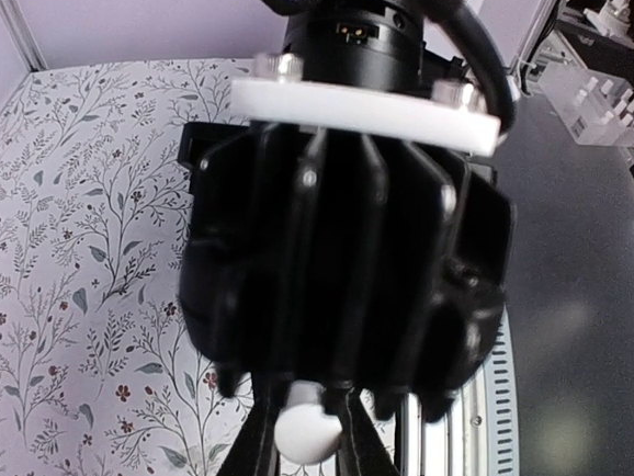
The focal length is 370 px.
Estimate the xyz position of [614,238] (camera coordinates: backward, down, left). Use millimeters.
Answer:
(-461, 6, -468)

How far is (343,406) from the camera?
0.273 ft

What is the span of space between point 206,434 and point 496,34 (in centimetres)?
75.9

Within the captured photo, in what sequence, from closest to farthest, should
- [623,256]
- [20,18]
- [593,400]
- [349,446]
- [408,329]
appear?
1. [408,329]
2. [349,446]
3. [593,400]
4. [623,256]
5. [20,18]

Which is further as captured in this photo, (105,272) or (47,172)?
(47,172)

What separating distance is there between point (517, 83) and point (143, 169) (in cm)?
67.7

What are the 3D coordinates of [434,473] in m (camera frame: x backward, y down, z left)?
(-0.310, 0.234, -0.118)

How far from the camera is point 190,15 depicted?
55.7 cm

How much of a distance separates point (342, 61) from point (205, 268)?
4.05 inches

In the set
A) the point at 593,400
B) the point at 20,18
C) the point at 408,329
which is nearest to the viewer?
the point at 408,329

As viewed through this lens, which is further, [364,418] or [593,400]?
[593,400]

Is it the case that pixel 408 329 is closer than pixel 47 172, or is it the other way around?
pixel 408 329

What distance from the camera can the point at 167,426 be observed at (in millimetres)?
316

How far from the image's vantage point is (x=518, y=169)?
1.657 feet

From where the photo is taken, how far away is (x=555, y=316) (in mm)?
396

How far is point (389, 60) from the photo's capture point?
0.118 m

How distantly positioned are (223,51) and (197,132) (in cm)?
62.4

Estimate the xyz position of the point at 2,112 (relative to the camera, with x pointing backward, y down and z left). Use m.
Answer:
(-0.510, -0.235, 0.600)

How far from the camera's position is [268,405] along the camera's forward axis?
0.276 ft

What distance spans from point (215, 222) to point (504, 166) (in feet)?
1.841

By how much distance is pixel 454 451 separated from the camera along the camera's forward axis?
321 mm

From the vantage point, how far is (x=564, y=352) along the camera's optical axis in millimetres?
374

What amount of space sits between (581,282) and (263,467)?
1.690 feet
